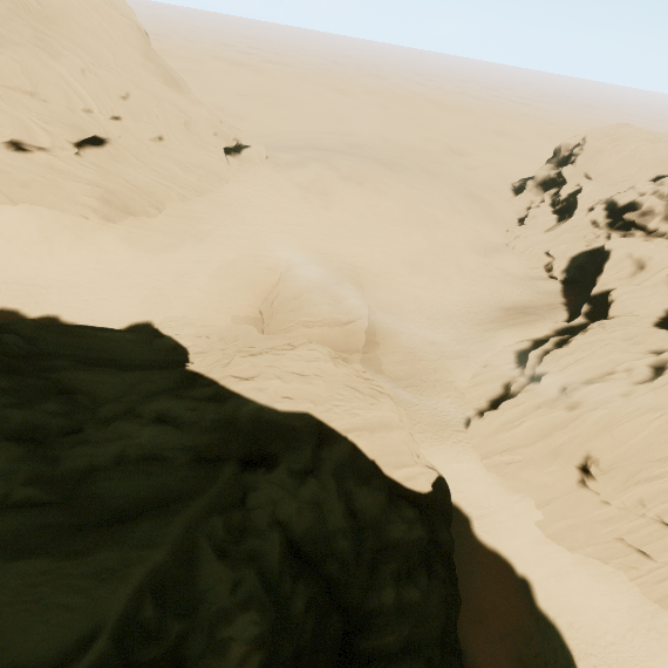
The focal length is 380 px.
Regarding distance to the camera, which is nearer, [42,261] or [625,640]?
[625,640]

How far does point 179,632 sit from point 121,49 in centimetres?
4642

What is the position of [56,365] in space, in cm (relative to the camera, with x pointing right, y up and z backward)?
(-1134, -128, -1556)

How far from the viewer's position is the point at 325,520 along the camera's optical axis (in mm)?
12226

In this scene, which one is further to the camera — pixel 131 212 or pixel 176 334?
pixel 131 212

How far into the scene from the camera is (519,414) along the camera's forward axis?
2578cm

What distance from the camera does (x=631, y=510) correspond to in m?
21.4

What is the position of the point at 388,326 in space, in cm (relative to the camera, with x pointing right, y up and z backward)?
(513, 71, -3510)

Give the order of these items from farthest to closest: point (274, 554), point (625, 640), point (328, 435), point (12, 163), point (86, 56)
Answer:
point (86, 56), point (12, 163), point (625, 640), point (328, 435), point (274, 554)

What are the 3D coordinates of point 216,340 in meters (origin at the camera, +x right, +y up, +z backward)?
(-6.12, -0.34, -19.64)

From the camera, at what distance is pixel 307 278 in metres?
30.2

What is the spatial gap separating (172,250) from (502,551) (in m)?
34.5

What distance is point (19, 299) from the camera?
28904 mm

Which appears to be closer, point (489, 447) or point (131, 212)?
point (489, 447)

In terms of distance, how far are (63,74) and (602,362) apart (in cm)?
4771

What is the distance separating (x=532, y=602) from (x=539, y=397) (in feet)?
41.3

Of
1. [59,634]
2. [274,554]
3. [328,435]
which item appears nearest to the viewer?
[59,634]

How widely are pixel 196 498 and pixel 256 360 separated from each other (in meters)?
5.90

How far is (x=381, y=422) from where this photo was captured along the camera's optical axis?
48.7 ft

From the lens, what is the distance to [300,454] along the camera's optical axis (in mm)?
13576

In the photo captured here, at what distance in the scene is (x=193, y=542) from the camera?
10.1 m

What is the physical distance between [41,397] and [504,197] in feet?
261

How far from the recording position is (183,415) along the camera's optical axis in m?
13.6
